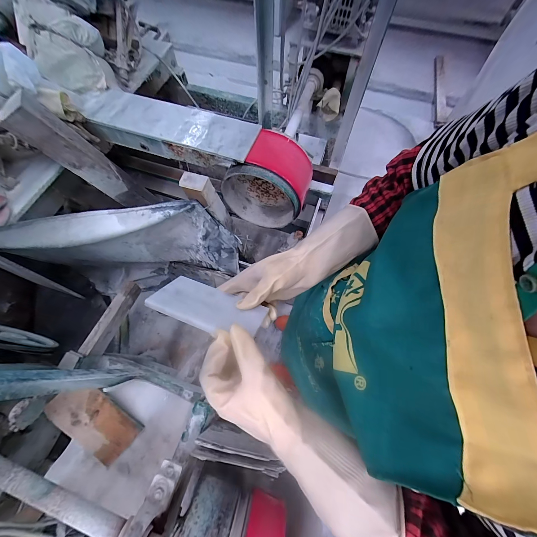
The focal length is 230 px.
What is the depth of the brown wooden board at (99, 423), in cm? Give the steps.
Edges: (59, 393), (125, 450)
Actual span ≈ 25.0 cm
Span in the image = √((125 − 59)² + (450 − 393)²) = 87 px
Distance from the camera = focal length × actual span ÷ span in the image = 230 × 25.0 ÷ 87 = 66.1 cm
